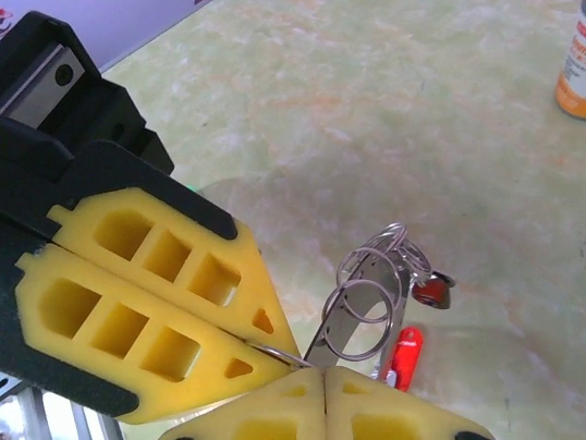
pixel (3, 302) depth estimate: 8.8 centimetres
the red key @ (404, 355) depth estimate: 26.0 centimetres
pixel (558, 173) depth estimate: 29.9 centimetres
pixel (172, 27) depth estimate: 53.9 centimetres
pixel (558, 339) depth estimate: 25.0 centimetres
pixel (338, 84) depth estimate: 40.7 centimetres
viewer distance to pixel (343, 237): 32.8 centimetres
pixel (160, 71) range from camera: 50.3 centimetres
